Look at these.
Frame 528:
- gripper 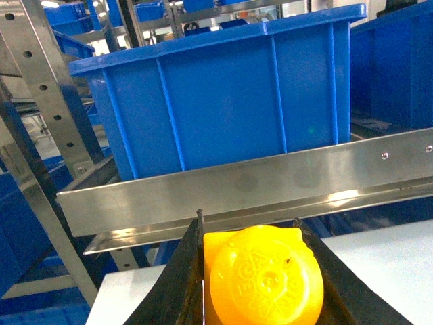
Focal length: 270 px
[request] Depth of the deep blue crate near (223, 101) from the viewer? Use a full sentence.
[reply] The deep blue crate near (223, 101) is at a depth of 32.8 centimetres.
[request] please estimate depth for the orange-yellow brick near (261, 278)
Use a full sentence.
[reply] The range from the camera to the orange-yellow brick near (261, 278) is 6.4 centimetres.
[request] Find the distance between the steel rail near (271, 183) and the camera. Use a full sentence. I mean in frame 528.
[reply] The steel rail near (271, 183) sits 36.0 centimetres from the camera.
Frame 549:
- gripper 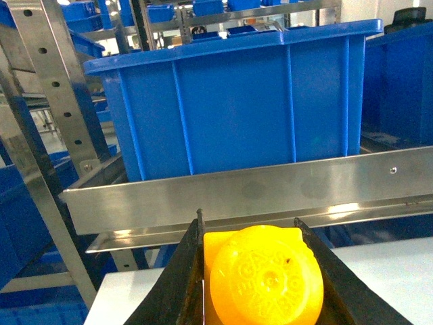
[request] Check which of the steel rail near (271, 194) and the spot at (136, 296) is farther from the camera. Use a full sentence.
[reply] As for the steel rail near (271, 194) and the spot at (136, 296), the farther away is the spot at (136, 296).
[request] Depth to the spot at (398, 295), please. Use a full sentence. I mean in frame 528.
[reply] The distance from the camera to the spot at (398, 295) is 35.0 centimetres.
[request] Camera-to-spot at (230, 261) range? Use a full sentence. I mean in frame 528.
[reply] The depth at the spot at (230, 261) is 6.8 centimetres.
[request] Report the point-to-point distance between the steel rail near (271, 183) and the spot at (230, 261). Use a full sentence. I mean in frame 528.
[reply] The distance from the steel rail near (271, 183) to the spot at (230, 261) is 29.9 centimetres.
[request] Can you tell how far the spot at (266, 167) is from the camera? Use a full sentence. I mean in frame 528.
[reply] The estimated depth of the spot at (266, 167) from the camera is 35.2 centimetres.
